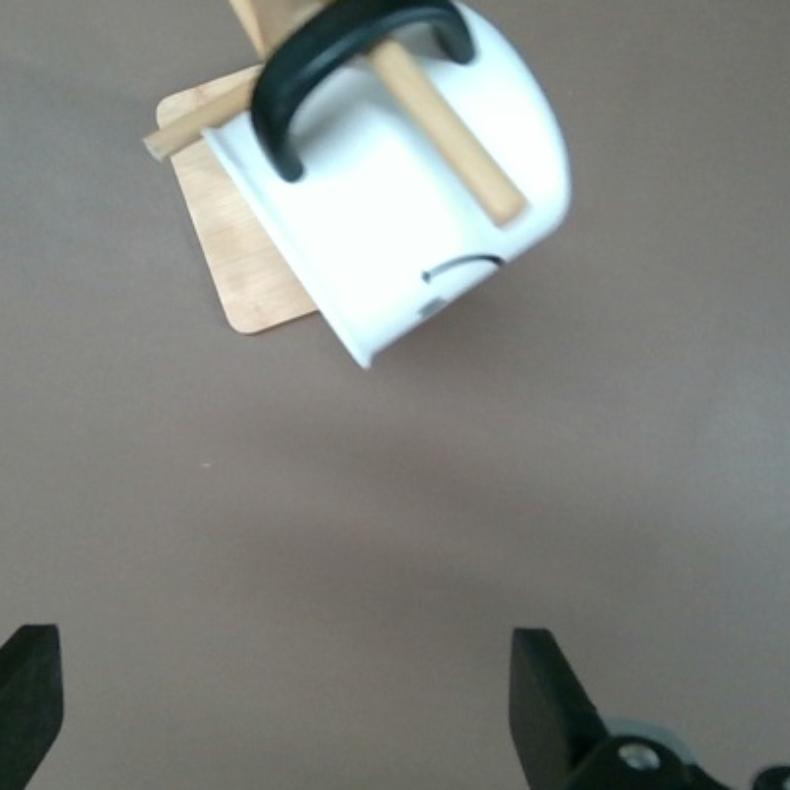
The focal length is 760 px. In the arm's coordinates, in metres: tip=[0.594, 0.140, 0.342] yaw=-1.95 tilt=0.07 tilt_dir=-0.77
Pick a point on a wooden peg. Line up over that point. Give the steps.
Wooden peg: at (443, 130)
Going straight down, the gripper lands at: (306, 464)
Gap right in the image ≈ 0.040 m
Gap up in the image ≈ 0.123 m
Image right, in the arm's axes = (cos(yaw), sin(yaw)) = (cos(-1.95), sin(-1.95)) = (-0.370, -0.929)
Image up, in the arm's axes = (-sin(yaw), cos(yaw)) = (0.929, -0.370)
Move = gap right × image right + gap up × image up = 0.040 × (-0.370, -0.929) + 0.123 × (0.929, -0.370) = (0.099, -0.083) m
Goal = tip + move = (0.594, 0.140) + (0.099, -0.083) = (0.693, 0.057) m
Distance to move = √(0.099² + (-0.083)²) = 0.129 m
Lined up to begin with (within 0.02 m)? 0.129 ≥ 0.02, so no
